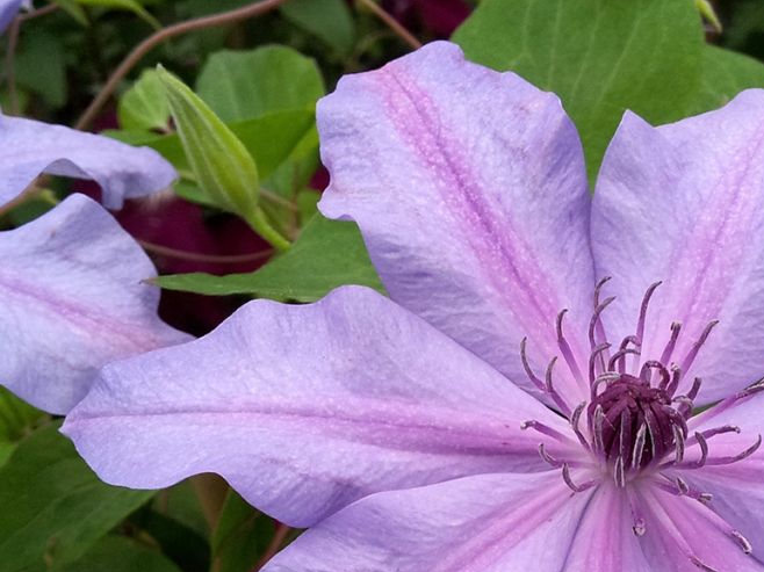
> What's the camera's distance to the pale purple flower seen at (606, 518)?
a) 265 millimeters
b) 408 millimeters
c) 628 millimeters
d) 172 millimeters
a
> How far off is pixel (656, 562) from whoever took this picture?
a) 262 millimeters
b) 154 millimeters
a
> how far is it the green pointed bud seen at (213, 151) to the dark purple stamen cluster seen at (633, 406)
a) 90 millimeters
b) 169 millimeters
a
> distance from pixel (656, 562) to the pale purple flower seen at (606, 518)?
a) 21 millimeters
b) 10 millimeters
b
> Depth estimate for the dark purple stamen cluster seen at (633, 406), please.
a) 140 millimeters
b) 257 millimeters
b
> Check whether the distance from the camera to pixel (374, 165) is below 100 millimeters.
a) No
b) Yes
a
> The green pointed bud seen at (213, 151) is how far from the camera?
a) 108 millimeters
b) 294 millimeters
c) 178 millimeters
b
> What depth does the camera see pixel (22, 484) at?
a) 156 millimeters
b) 293 millimeters
b
